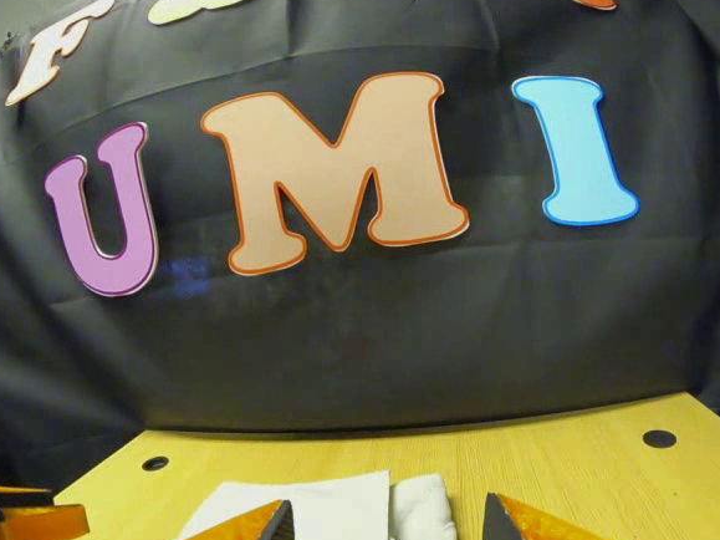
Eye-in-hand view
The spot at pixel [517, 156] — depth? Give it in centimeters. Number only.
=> 52.5
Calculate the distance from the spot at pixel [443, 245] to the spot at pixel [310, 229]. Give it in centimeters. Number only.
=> 18.5
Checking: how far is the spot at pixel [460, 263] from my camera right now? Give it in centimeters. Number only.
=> 53.9
